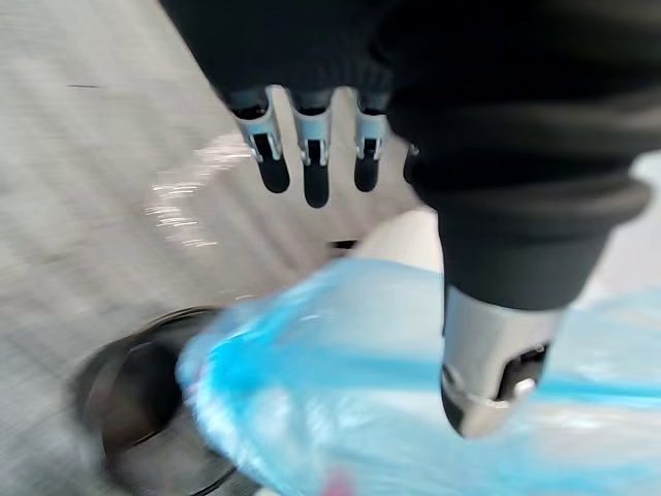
Camera distance of point (x=67, y=84) (metres)? Reply in plain English.
=> Around 0.579 meters.
How far do you reckon point (x=486, y=373) is from point (x=323, y=157) (metres)? Reply in plain English.
=> roughly 0.126 meters
In this picture, how far from the camera is point (x=188, y=204) (metres)? Reply in plain English.
=> Around 0.709 meters.
